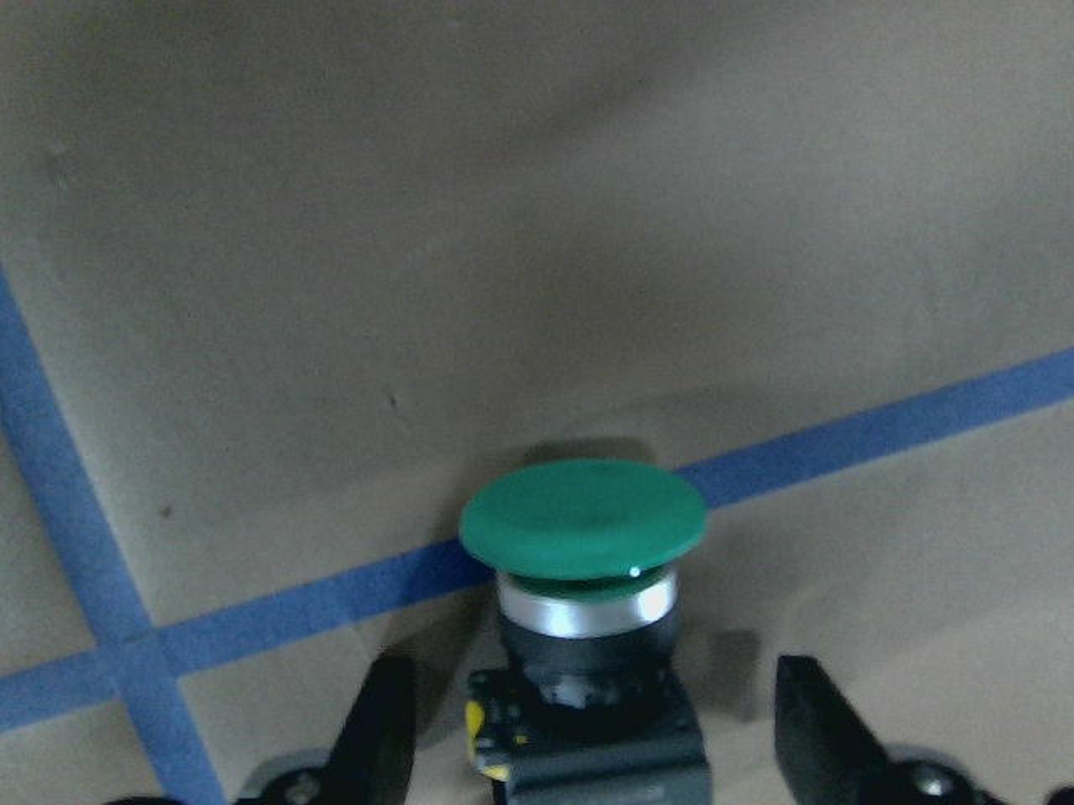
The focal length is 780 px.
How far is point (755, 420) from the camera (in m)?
0.15
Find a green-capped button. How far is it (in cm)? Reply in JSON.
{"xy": [579, 519], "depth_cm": 11.6}
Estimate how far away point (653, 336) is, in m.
0.14
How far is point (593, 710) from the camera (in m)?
0.12
